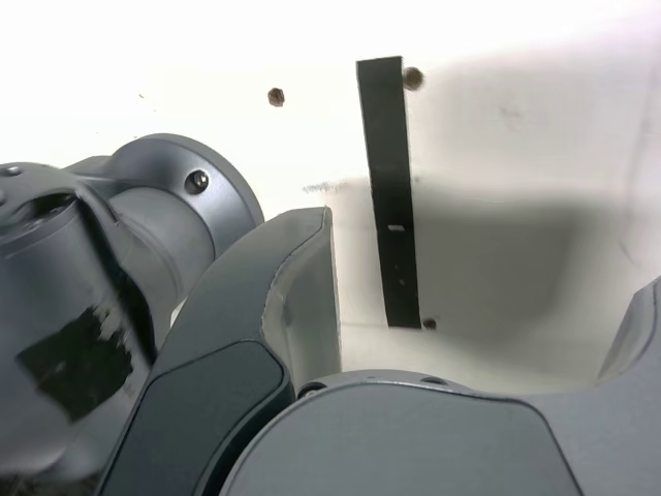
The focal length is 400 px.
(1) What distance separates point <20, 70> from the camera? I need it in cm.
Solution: Roughly 22.5 centimeters.
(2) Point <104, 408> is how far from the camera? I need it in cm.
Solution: Roughly 15.9 centimeters.
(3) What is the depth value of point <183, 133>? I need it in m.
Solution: Roughly 0.216 meters.
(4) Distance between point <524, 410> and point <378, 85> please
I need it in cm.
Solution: Roughly 15.3 centimeters.
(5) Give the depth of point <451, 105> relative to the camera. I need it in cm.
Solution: Roughly 17.1 centimeters.
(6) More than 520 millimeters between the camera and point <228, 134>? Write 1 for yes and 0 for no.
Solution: 0
